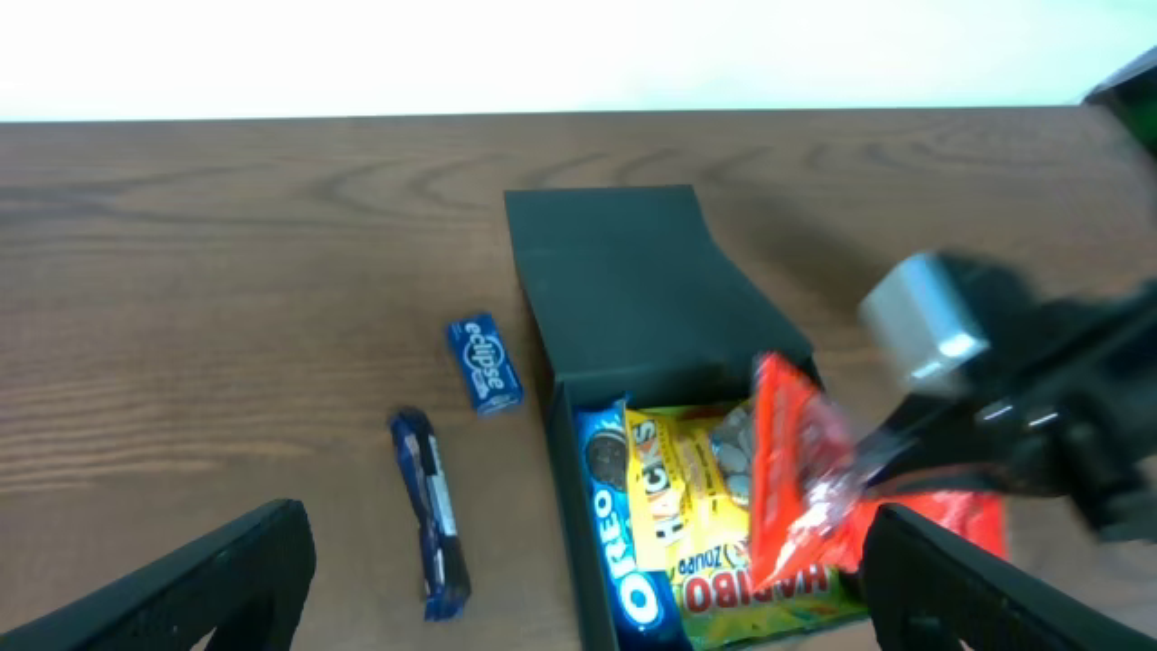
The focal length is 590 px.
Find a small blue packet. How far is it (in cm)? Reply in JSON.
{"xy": [472, 333], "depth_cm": 46.8}
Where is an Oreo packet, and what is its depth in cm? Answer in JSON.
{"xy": [644, 612], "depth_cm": 37.0}
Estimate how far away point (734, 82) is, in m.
0.687
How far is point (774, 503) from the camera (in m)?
0.254
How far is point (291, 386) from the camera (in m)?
0.446
